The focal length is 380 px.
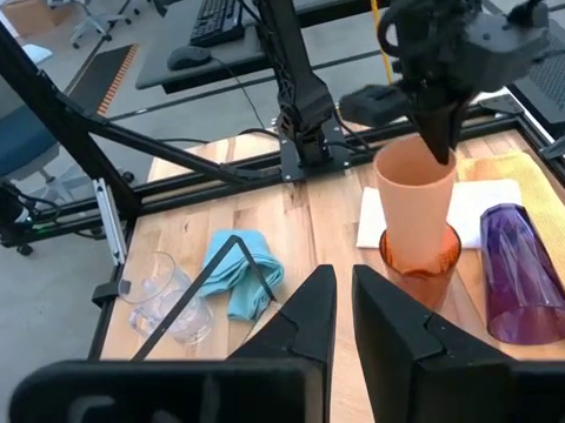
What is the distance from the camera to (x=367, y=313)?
0.090 m

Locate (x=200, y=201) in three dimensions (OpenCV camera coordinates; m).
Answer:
(-0.155, -0.019, 0.744)

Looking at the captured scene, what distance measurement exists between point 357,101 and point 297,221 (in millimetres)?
359

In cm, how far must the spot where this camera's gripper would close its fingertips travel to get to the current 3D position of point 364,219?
50.6

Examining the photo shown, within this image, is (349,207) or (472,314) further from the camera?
(349,207)

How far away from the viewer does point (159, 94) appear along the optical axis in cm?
302.8

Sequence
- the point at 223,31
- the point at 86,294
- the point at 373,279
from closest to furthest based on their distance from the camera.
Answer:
the point at 373,279
the point at 223,31
the point at 86,294

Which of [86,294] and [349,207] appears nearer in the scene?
[349,207]

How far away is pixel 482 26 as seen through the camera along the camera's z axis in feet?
0.875

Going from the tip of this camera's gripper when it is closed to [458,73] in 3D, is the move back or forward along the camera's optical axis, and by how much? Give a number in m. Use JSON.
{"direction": "forward", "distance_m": 0.178}

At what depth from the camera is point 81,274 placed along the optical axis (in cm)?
193.7

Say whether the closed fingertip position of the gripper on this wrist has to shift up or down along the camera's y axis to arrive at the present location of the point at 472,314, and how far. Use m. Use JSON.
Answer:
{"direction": "down", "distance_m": 0.110}

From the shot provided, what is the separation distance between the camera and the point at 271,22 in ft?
1.685

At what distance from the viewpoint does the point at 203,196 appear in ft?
2.427

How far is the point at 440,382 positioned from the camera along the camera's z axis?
0.177 ft

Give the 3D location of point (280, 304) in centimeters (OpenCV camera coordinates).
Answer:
(-0.1, 12.1, 49.6)

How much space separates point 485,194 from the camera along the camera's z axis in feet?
1.821

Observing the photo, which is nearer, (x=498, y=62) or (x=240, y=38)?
(x=498, y=62)

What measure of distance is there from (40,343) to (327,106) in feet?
5.657

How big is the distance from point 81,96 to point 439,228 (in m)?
3.641

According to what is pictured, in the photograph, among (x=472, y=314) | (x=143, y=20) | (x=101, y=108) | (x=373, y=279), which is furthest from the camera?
(x=143, y=20)

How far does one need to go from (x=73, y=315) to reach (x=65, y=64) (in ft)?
10.326

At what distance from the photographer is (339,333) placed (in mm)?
491

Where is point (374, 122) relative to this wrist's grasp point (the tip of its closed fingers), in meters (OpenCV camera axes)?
(0.054, -0.088, 0.185)

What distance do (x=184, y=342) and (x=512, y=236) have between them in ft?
1.491

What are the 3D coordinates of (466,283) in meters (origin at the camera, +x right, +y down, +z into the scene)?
(0.244, 0.096, 0.486)

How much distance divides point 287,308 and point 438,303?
1.445 ft
